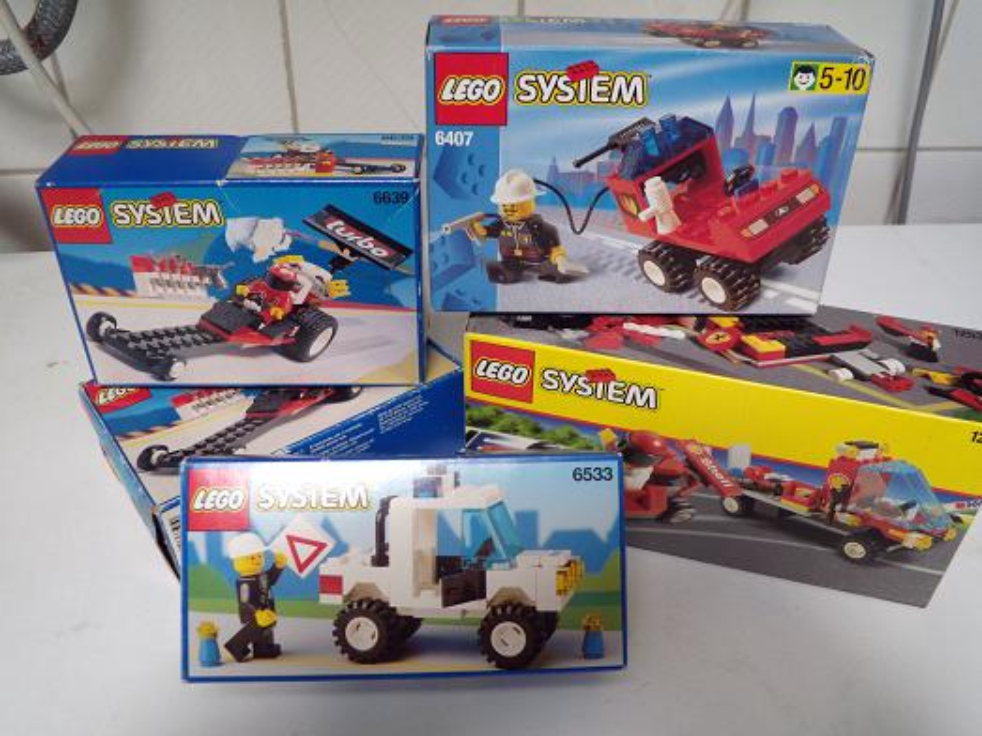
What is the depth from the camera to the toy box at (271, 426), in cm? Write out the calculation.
Edges: (99, 447), (463, 409)
Real span across the line of sight ≈ 17.2 cm
Span in the image = √((463 − 99)² + (447 − 409)²) = 366 px
Focal length ≈ 790 px
Depth = focal length × real span ÷ span in the image = 790 × 17.2 ÷ 366 = 37.1 cm
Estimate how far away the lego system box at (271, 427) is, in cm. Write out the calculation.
Edges: (101, 451), (463, 415)
Real span across the line of sight ≈ 17.1 cm
Span in the image = √((463 − 101)² + (451 − 415)²) = 364 px
Depth = focal length × real span ÷ span in the image = 790 × 17.1 ÷ 364 = 37.1 cm
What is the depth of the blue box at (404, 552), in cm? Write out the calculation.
Edges: (181, 569), (624, 564)
Real span across the line of sight ≈ 16.0 cm
Span in the image = √((624 − 181)² + (569 − 564)²) = 443 px
Depth = focal length × real span ÷ span in the image = 790 × 16.0 ÷ 443 = 28.5 cm
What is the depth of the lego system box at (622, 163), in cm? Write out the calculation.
Edges: (426, 160), (853, 166)
Real span across the line of sight ≈ 16.5 cm
Span in the image = √((853 − 426)² + (166 − 160)²) = 427 px
Depth = focal length × real span ÷ span in the image = 790 × 16.5 ÷ 427 = 30.5 cm
